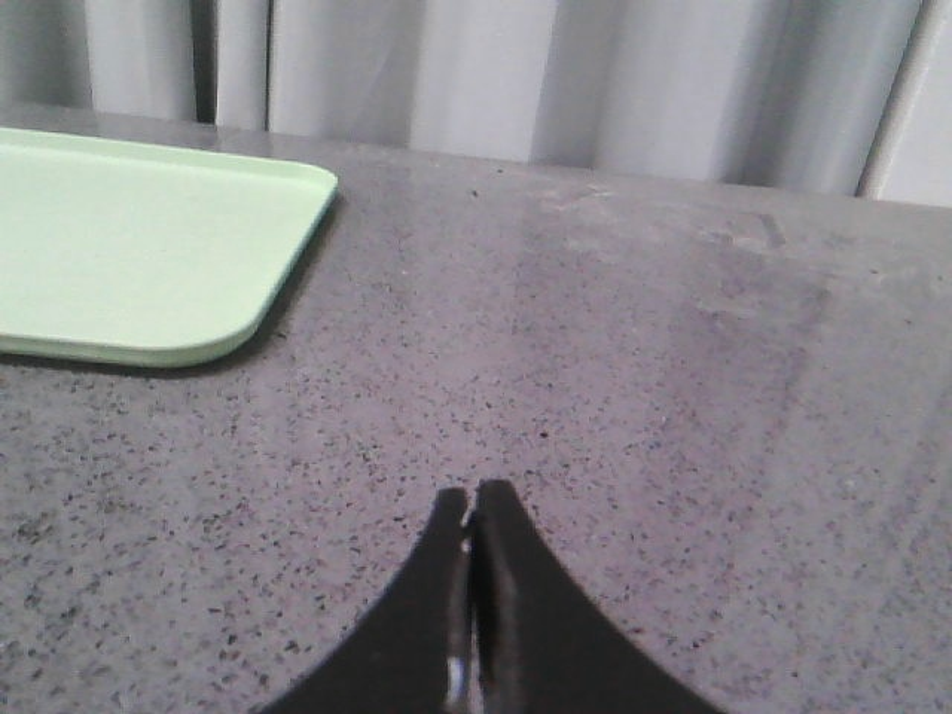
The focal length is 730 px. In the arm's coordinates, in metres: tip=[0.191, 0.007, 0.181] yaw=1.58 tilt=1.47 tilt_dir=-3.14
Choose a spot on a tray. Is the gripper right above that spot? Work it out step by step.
Tray: at (146, 256)
Where the gripper would land: below the image
Offset right in the image ≈ -0.167 m
Offset up in the image ≈ 0.260 m
Image right, in the arm's axes = (cos(yaw), sin(yaw)) = (cos(1.58), sin(1.58)) = (-0.009, 1.000)
Image up, in the arm's axes = (-sin(yaw), cos(yaw)) = (-1.000, -0.009)
Move = offset right * image right + offset up * image up = -0.167 * (-0.009, 1.000) + 0.260 * (-1.000, -0.009) = (-0.258, -0.169) m
Goal = tip + move = (0.191, 0.007) + (-0.258, -0.169) = (-0.067, -0.162) m
Distance to move = sqrt((-0.258)^2 + (-0.169)^2) = 0.308 m
Lined up (within 0.02 m)? 0.308 >= 0.02, so no
